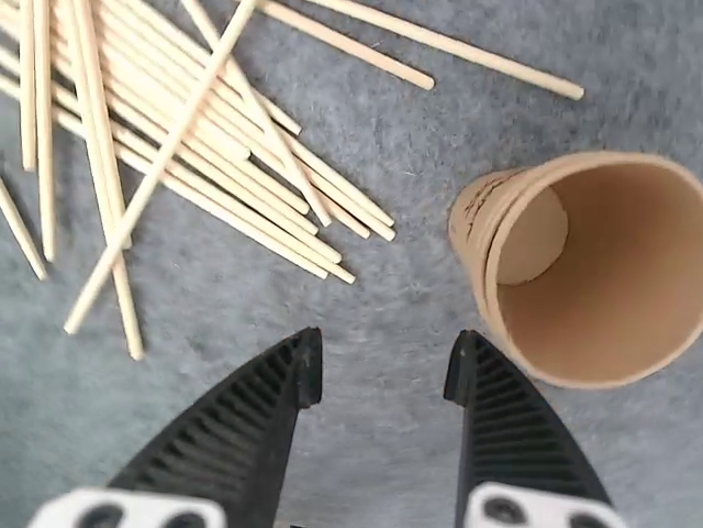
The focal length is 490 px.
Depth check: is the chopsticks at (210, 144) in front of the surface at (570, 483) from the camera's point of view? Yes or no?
no
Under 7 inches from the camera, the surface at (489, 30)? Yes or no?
no
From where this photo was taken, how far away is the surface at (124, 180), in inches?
approx. 9.1 inches
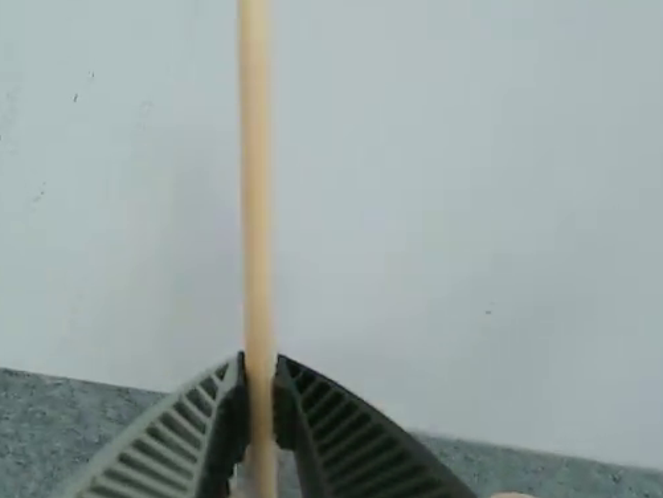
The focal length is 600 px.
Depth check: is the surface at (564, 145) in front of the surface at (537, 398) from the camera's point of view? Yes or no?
yes
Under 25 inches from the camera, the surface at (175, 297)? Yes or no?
yes
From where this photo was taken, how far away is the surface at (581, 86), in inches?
approx. 10.9 inches
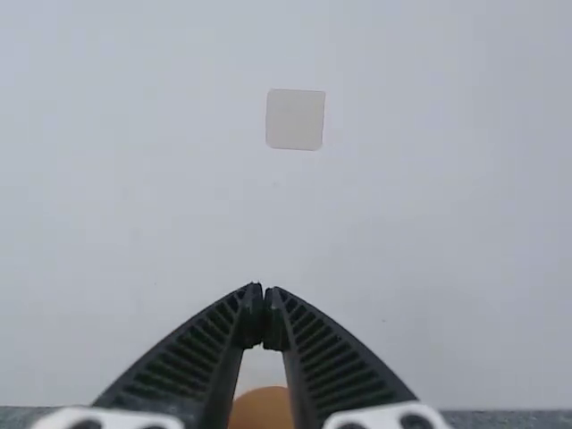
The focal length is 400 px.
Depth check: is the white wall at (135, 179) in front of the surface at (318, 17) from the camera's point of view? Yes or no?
no
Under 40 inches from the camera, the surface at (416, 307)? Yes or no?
yes
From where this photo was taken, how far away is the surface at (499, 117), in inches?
approx. 15.2 inches
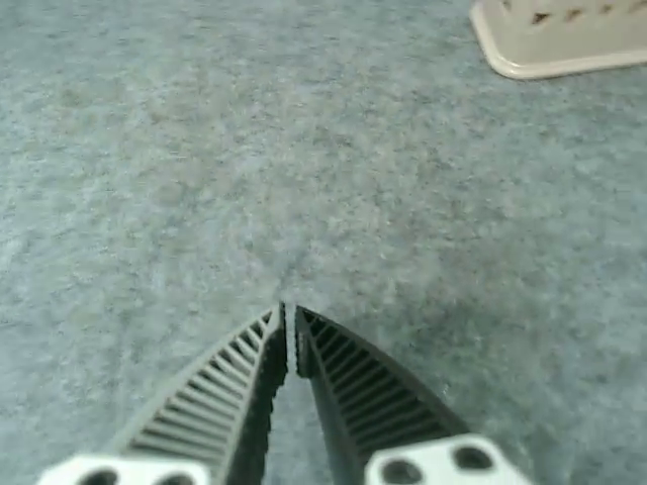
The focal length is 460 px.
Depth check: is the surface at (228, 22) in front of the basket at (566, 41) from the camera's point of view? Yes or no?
no
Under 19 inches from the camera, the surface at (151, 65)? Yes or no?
yes
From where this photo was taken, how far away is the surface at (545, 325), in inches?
approx. 7.1 inches
